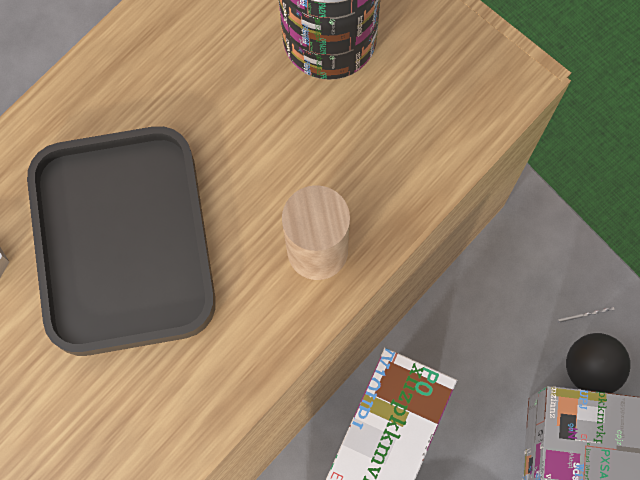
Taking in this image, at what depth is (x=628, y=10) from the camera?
2.001 meters

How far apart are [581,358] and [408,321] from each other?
163 millimetres

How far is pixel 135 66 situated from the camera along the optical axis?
75.2 centimetres

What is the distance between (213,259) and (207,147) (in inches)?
3.12

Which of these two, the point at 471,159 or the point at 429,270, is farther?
the point at 429,270

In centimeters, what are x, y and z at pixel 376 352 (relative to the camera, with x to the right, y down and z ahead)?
(5.3, 10.5, 100.5)

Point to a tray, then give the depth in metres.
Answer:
(120, 241), 0.716 metres

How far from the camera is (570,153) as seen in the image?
1.930 metres

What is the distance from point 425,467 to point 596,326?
20.9 centimetres

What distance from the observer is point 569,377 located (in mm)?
973

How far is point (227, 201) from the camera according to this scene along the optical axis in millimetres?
726

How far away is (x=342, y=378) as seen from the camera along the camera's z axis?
0.956 metres

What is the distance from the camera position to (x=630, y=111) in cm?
195.0

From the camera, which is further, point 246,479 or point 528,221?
point 528,221

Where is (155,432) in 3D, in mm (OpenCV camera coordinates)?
(-105, 123, 687)

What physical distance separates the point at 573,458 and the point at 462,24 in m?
0.373

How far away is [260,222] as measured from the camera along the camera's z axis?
0.722 m
